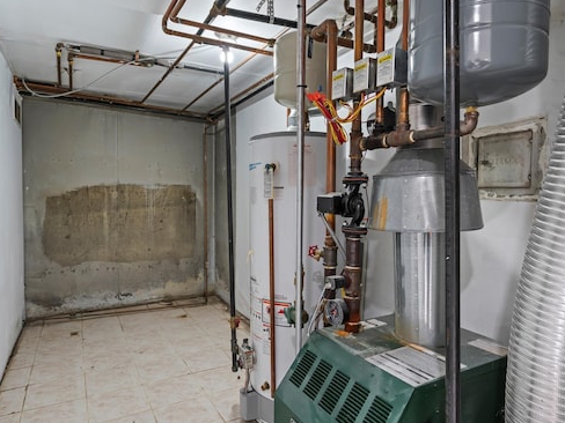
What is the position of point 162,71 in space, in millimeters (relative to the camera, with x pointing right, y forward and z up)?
(-1064, 3369, 1250)

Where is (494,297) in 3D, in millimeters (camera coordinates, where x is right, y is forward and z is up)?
(848, 1525, -344)

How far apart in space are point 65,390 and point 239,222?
2177 mm

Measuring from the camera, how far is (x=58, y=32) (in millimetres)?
2603

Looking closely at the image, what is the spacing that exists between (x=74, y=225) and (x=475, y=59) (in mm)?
4568

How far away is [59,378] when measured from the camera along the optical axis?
9.54 feet

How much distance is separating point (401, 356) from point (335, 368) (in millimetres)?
200

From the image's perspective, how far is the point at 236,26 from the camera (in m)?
2.43

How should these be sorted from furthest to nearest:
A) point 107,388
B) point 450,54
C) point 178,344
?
point 178,344 > point 107,388 > point 450,54

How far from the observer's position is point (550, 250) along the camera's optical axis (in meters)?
0.87

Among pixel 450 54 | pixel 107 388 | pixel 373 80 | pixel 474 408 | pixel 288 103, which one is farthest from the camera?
pixel 107 388

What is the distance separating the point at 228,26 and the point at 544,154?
1945mm

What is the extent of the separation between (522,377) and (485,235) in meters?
0.75

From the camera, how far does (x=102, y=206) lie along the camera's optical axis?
179 inches

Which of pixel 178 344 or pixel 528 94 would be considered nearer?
pixel 528 94

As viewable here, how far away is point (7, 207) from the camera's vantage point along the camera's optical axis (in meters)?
3.16

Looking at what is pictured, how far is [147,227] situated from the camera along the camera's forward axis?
4.79m

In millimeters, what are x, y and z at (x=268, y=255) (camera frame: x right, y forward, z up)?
(-80, 2116, -246)

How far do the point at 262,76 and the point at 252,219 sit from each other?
5.73 ft

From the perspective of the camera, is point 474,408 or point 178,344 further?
point 178,344

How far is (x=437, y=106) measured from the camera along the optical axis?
1166 mm

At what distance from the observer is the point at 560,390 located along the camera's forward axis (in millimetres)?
861

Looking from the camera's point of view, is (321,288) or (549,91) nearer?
(549,91)
